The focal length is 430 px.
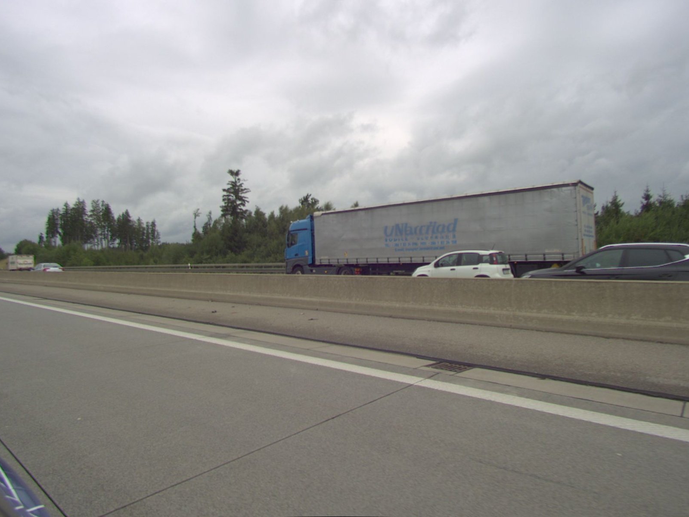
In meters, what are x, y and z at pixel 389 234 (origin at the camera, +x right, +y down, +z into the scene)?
(2.22, -1.17, 21.17)

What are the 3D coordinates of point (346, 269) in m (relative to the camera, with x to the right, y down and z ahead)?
(0.12, 0.56, 22.90)

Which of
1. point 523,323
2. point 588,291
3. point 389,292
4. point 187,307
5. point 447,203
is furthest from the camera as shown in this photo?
point 447,203

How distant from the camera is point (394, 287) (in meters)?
9.70

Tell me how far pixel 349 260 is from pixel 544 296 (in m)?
15.5

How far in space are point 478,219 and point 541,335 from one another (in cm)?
1154

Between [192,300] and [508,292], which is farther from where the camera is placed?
[192,300]

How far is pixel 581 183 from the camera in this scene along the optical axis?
616 inches

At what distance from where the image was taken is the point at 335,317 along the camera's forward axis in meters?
10.2

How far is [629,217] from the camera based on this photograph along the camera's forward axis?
14.7 metres

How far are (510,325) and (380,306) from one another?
9.69ft

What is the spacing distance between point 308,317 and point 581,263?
10895 millimetres

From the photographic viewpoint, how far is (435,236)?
64.0 ft

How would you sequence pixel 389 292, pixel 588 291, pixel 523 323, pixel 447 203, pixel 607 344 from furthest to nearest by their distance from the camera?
pixel 447 203 → pixel 389 292 → pixel 523 323 → pixel 588 291 → pixel 607 344

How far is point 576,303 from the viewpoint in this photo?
23.9ft

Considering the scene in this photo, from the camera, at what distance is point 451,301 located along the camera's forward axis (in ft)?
28.8

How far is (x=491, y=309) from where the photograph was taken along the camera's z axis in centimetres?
817

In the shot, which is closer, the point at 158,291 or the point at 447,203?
the point at 158,291

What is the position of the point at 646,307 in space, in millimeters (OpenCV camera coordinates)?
(4658, 732, 6665)

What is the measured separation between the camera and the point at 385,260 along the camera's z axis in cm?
2137

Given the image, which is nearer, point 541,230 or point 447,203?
point 541,230

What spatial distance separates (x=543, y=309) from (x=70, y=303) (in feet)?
58.1

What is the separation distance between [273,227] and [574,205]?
207 feet
